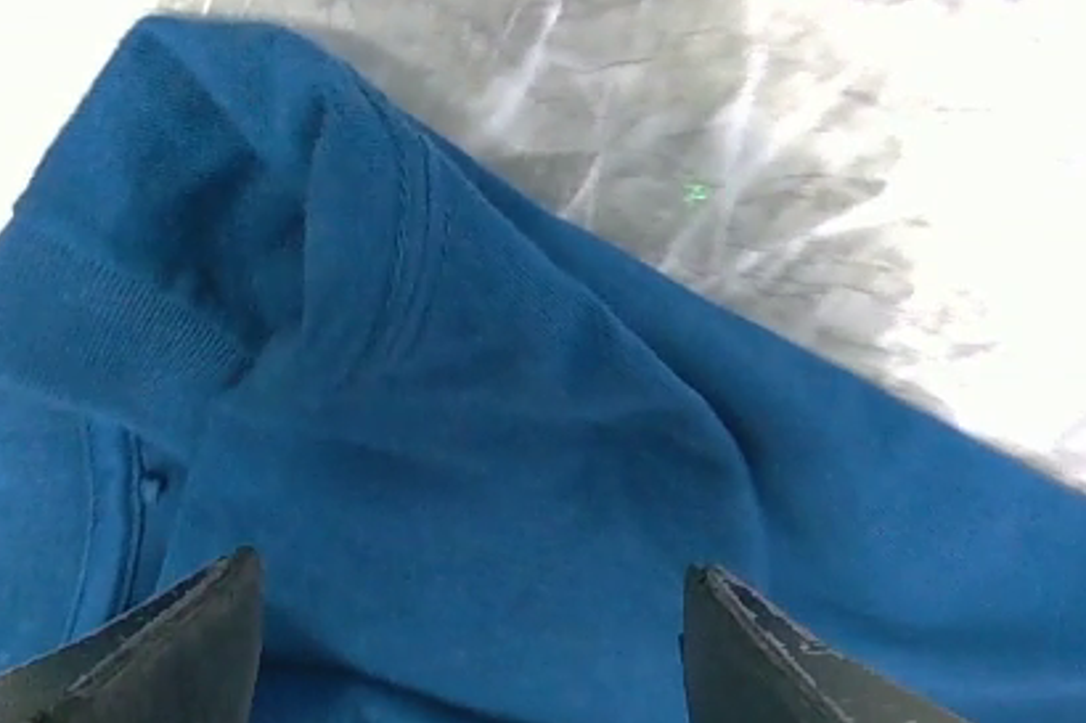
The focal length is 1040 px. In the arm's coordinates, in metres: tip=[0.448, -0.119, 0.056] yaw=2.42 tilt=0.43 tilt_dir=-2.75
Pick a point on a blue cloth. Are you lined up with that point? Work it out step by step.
Blue cloth: pixel (258, 319)
Where the gripper would land: (438, 469)
Offset right in the picture ≈ -0.027 m
Offset up in the picture ≈ 0.028 m
Picture right, in the arm's axes = (cos(yaw), sin(yaw)) = (cos(2.42), sin(2.42)) = (-0.751, 0.661)
Picture up, in the arm's axes = (-sin(yaw), cos(yaw)) = (-0.661, -0.751)
Move = offset right * picture right + offset up * picture up = -0.027 * (-0.751, 0.661) + 0.028 * (-0.661, -0.751) = (0.002, -0.039) m
Goal = tip + move = (0.448, -0.119) + (0.002, -0.039) = (0.450, -0.158) m
Distance to move = sqrt(0.002^2 + (-0.039)^2) = 0.039 m
Lined up (within 0.02 m)? 0.039 >= 0.02, so no
